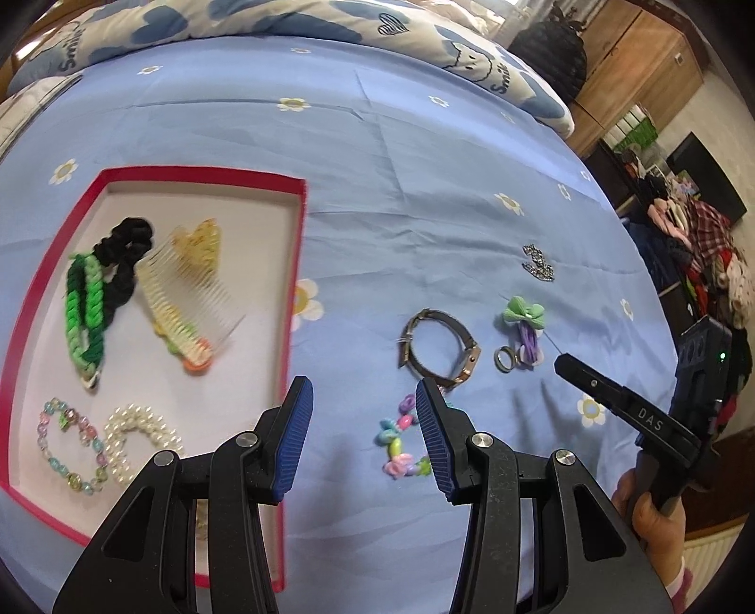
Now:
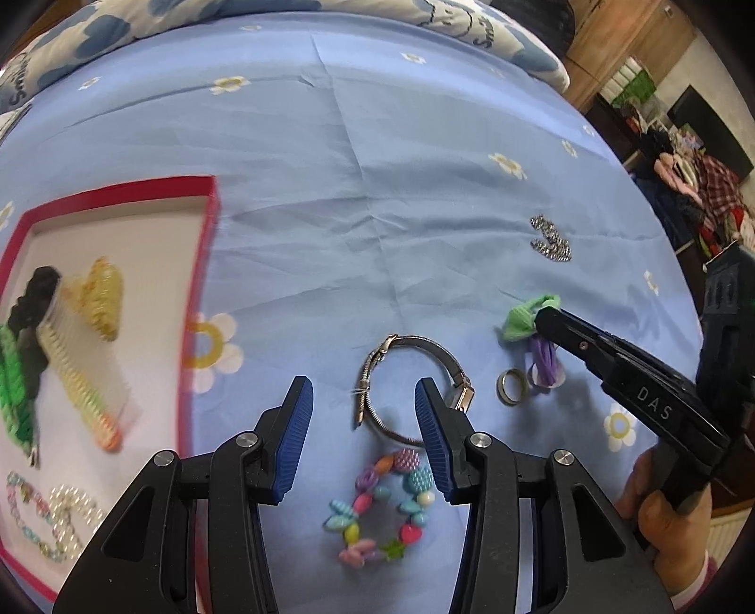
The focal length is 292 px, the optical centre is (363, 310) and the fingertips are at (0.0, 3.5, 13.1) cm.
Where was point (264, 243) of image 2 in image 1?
[334, 236]
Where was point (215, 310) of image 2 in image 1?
[302, 276]
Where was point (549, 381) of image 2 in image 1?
[532, 359]
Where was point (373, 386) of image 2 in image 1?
[414, 338]
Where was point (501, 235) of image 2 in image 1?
[501, 256]
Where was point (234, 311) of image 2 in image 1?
[315, 278]
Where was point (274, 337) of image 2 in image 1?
[345, 300]
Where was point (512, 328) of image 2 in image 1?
[506, 318]
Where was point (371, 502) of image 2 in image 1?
[411, 422]
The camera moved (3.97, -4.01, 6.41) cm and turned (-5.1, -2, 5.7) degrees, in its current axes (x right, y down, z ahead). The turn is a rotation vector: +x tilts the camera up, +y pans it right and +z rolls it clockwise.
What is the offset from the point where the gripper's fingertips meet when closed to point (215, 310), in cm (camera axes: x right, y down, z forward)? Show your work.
Same point in image 1: (302, 276)
Lens distortion: too large to triangulate
Estimated depth ≈ 14.6 cm
Right of the camera ≈ -8.1 cm
Down from the camera ≈ 0.0 cm
From the fingertips = (right, down, depth) − fingertips = (-8.1, 0.0, 14.6) − (0.0, 3.5, 13.1) = (-8.1, -3.5, 1.5) cm
Between the fingers? no
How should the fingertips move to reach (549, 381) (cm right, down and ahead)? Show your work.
Same point in image 1: (532, 359)
Lens distortion: too large to triangulate
Estimated depth ≈ 16.5 cm
Right of the camera ≈ 12.6 cm
Down from the camera ≈ 4.8 cm
From the fingertips = (right, down, depth) − fingertips = (12.6, 4.8, 16.5) − (0.0, 3.5, 13.1) = (12.6, 1.3, 3.4) cm
Between the fingers? no
